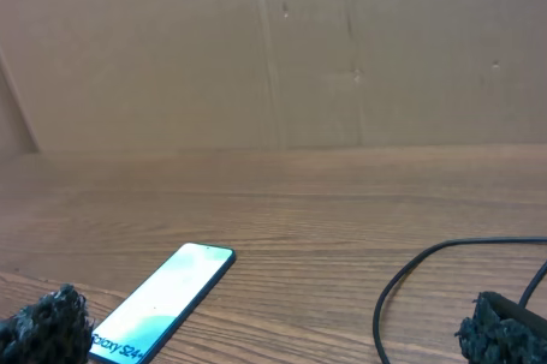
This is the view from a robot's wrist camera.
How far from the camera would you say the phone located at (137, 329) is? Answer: roughly 34.9 cm
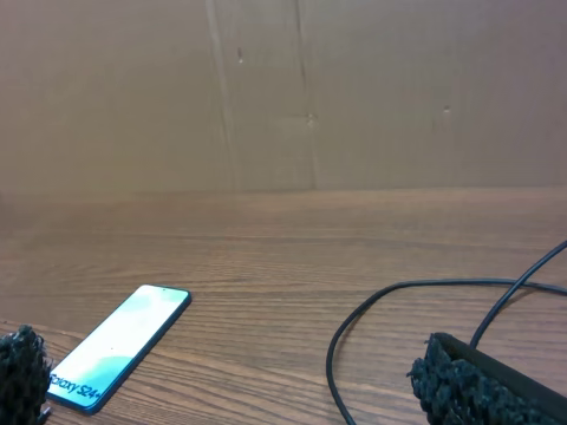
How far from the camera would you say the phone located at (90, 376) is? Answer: roughly 34.2 cm
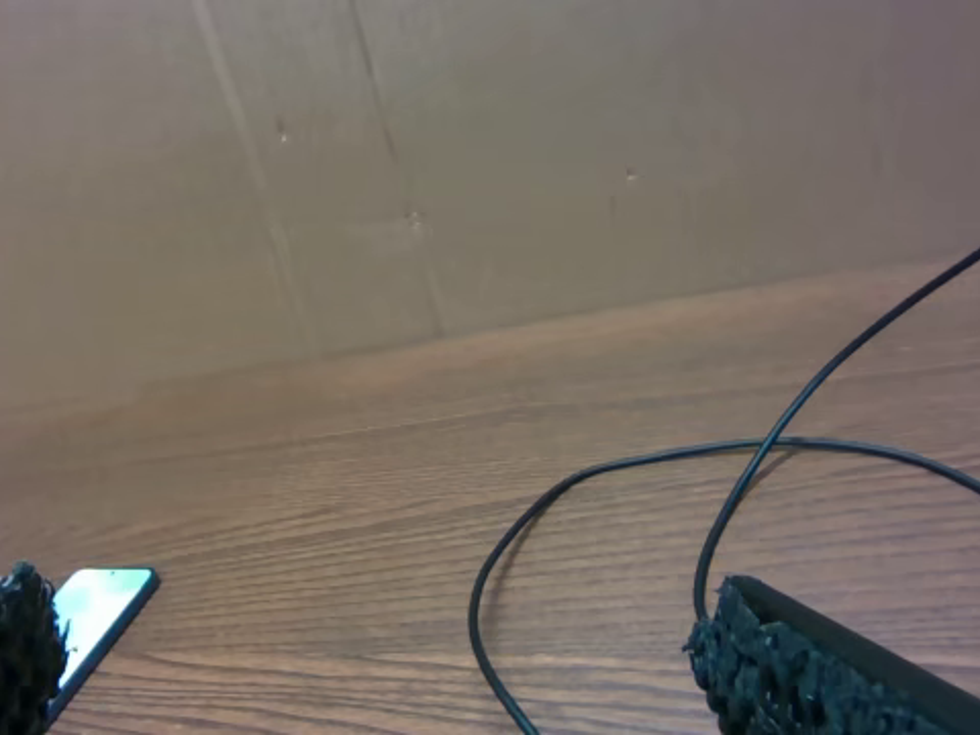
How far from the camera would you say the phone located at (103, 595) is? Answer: roughly 42.7 cm
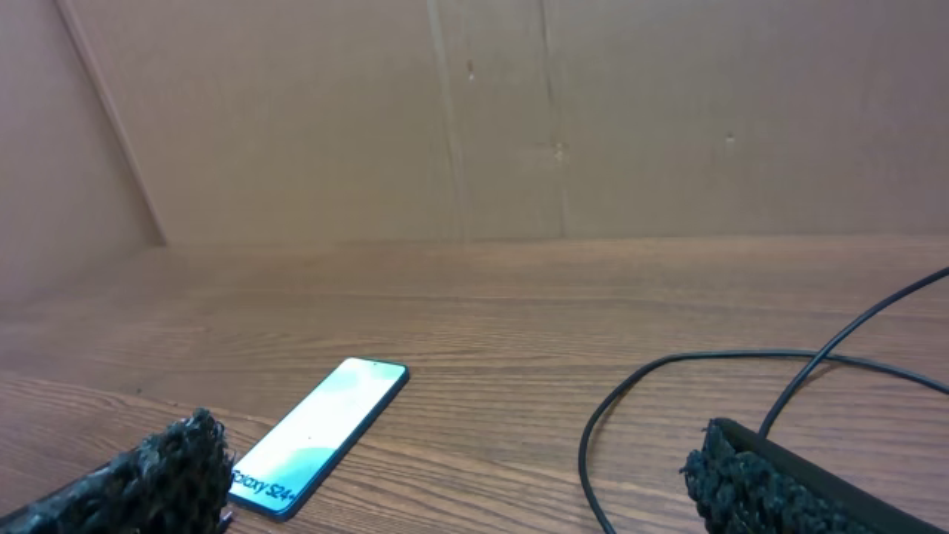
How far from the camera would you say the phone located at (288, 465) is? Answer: roughly 34.9 cm
